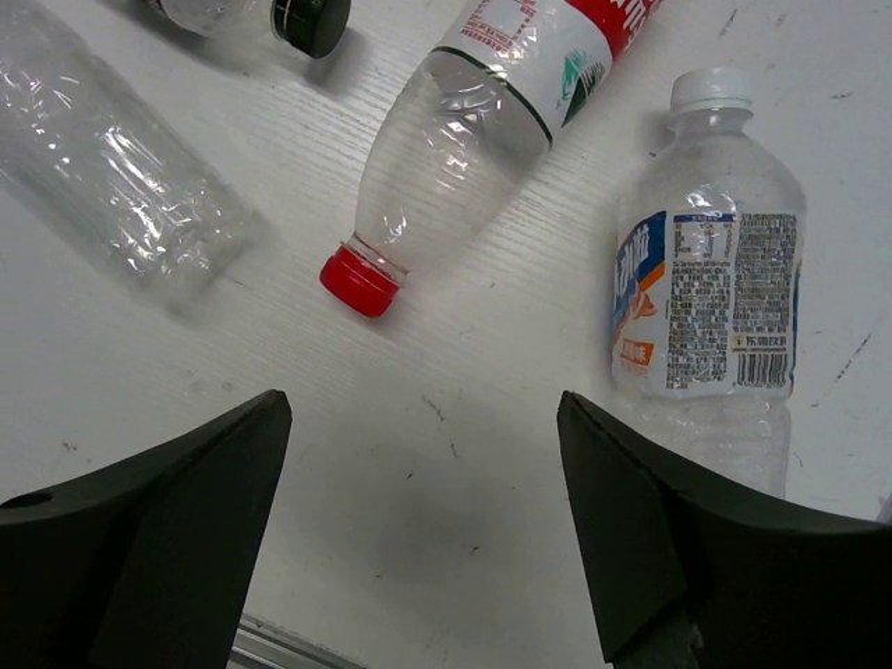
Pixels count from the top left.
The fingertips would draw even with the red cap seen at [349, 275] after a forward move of 7.8 centimeters.
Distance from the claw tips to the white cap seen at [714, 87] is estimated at 17.5 centimeters.
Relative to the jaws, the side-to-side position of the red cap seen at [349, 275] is 3.3 centimeters to the left.
